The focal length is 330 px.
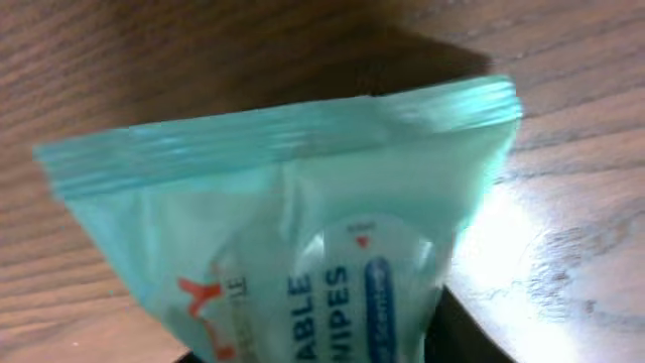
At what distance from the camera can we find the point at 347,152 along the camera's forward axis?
0.279ft

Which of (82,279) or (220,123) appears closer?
(220,123)

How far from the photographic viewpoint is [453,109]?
7.9cm

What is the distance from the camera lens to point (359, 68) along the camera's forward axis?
0.08 metres

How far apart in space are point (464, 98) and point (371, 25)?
0.091 ft

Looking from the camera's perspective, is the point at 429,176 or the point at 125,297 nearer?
the point at 429,176

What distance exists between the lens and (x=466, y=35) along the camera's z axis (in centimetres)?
7.3

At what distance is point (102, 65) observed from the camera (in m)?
0.08

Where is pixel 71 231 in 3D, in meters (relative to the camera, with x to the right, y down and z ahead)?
(-0.083, 0.016, 0.106)

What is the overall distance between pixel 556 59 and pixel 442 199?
4.1cm

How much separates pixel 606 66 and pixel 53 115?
140 mm

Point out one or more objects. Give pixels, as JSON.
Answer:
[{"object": "teal wipes pack", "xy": [303, 232]}]

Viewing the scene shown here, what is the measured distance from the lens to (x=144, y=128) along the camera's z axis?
88 mm

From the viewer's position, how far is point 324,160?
8.6 cm

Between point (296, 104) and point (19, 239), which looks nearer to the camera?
point (296, 104)

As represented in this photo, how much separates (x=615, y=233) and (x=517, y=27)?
0.213 feet

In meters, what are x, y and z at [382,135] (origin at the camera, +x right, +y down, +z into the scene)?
(0.015, -0.012, 0.083)

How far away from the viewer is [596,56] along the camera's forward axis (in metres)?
0.07
